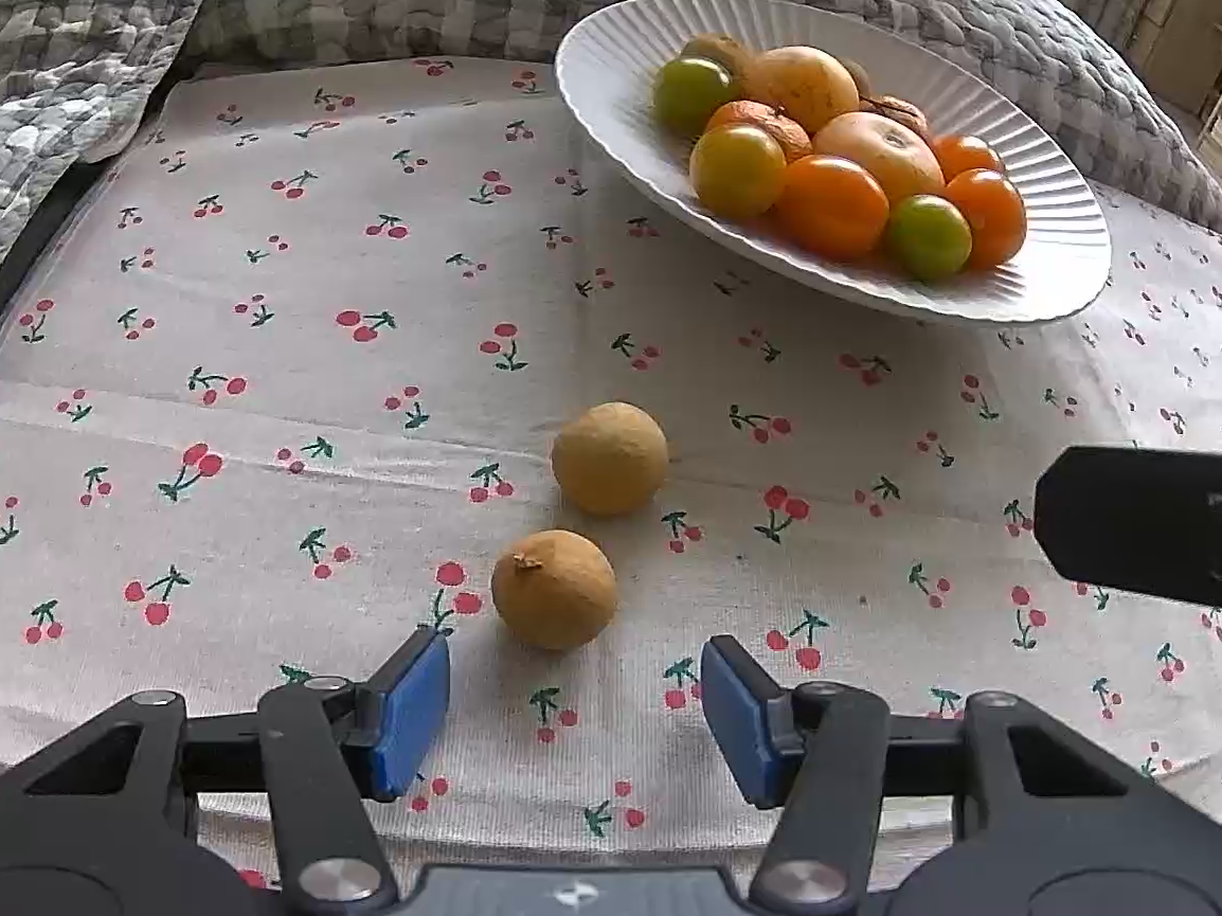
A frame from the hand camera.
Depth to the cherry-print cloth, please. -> 0.194 m.
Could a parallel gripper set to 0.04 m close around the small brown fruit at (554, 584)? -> Yes.
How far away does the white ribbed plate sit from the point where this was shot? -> 0.264 m.
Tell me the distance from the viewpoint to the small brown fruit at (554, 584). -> 0.159 m.
